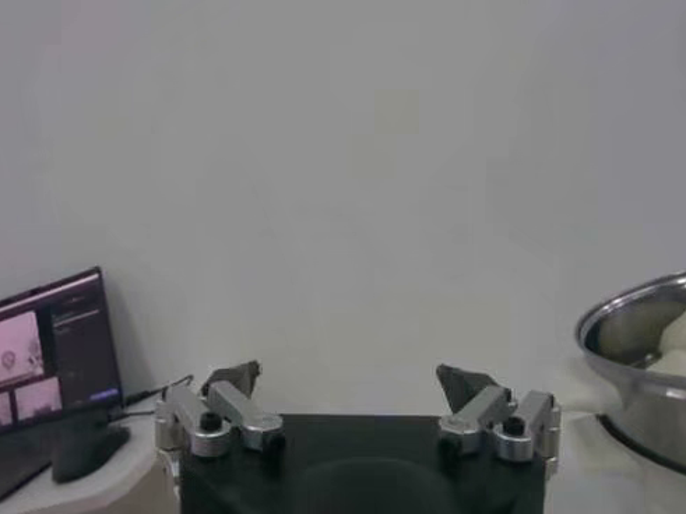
Question: Tell me if the spot at (586, 206) is beyond 300 millimetres from the camera.
Answer: Yes.

Question: delta depth the spot at (154, 338) vs the spot at (463, 150) in millimeters? A rough figure will do. Don't use digits.
Answer: One hundred eleven millimetres.

Question: What's the z-distance of the spot at (247, 321) from the camera in millimeters? A rough figure will do. Don't use digits.
Answer: Eight hundred six millimetres.

Question: What distance is the spot at (18, 140) from the camera at in millimeters? A rough figure will do. Don't use digits.
Answer: Eight hundred fifty-three millimetres.

